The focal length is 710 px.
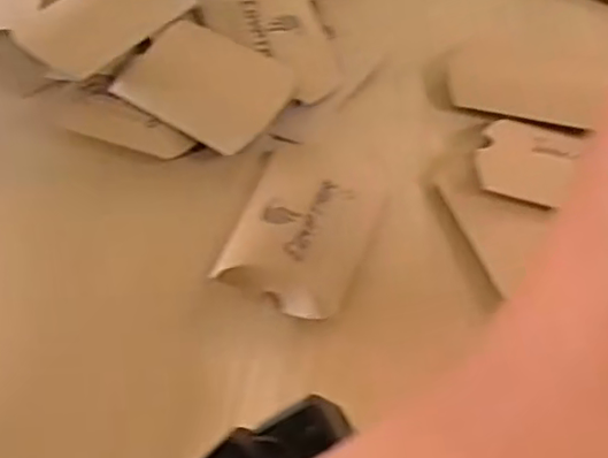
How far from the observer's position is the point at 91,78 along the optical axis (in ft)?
1.211

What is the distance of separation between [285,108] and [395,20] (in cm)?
10.2

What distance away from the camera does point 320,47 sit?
36.9 cm

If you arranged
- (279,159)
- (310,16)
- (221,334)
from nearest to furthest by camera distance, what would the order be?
1. (221,334)
2. (279,159)
3. (310,16)

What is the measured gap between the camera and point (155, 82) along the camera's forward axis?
1.197 feet

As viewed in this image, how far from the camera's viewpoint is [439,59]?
1.278 feet

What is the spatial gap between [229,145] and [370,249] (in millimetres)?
86

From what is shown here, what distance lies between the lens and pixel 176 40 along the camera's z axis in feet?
1.227

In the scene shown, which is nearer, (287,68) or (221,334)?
(221,334)

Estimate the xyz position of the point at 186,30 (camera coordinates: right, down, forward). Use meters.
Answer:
(-0.062, -0.105, 0.376)

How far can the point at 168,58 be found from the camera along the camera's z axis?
14.55 inches

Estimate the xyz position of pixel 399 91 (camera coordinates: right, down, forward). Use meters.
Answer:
(0.050, -0.072, 0.376)

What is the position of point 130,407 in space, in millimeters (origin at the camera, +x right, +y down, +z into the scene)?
(-69, 71, 280)

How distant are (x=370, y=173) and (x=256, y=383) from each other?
113 mm

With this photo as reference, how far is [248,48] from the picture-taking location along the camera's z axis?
36.7 cm

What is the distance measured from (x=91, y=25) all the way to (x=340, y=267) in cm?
18.5

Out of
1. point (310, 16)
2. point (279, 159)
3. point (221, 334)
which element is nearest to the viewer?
point (221, 334)

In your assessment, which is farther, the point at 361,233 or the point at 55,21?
the point at 55,21

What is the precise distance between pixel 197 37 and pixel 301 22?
55 millimetres

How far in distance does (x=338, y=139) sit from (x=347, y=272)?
3.01 inches

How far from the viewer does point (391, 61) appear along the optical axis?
15.28 inches

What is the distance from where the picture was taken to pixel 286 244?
30.6 centimetres

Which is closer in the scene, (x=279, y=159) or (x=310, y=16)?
(x=279, y=159)
